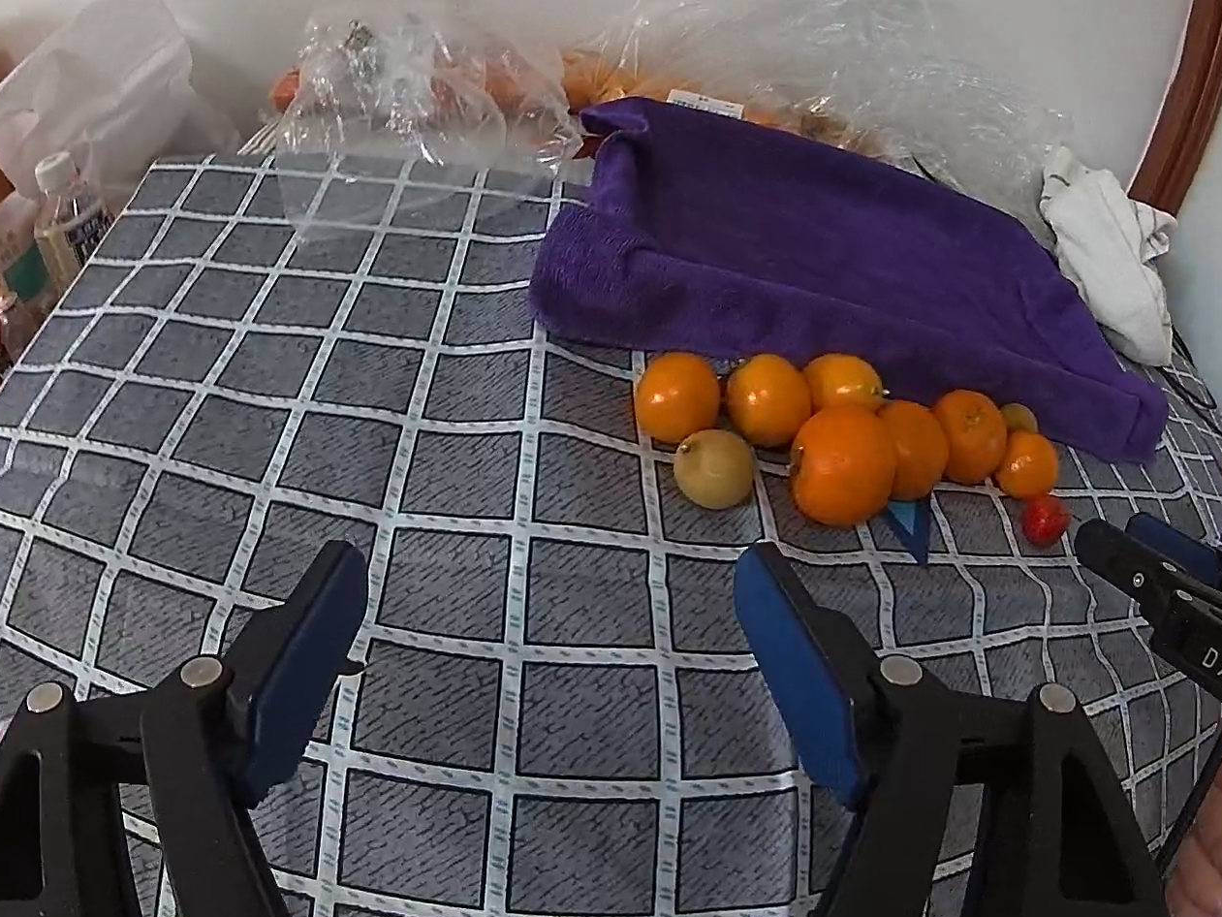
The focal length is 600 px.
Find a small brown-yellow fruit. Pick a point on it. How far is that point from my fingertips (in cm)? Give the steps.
Where the fingertips would meet: at (551, 548), depth ≈ 13.1 cm
Small brown-yellow fruit: at (715, 466), depth ≈ 18.4 cm
Ahead = object depth − fingertip depth = 18.4 − 13.1 = 5.3 cm
Right of the fingertips ≈ 5.2 cm
Down from the fingertips ≈ -1.1 cm
Distance = √(ahead² + right² + down²) = √(5.3² + 5.2² + (-1.1)²) = 7.5 cm
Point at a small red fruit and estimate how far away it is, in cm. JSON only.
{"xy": [1044, 519], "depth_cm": 18.9}
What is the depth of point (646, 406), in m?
0.20
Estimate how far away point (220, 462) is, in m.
0.18
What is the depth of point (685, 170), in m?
0.36
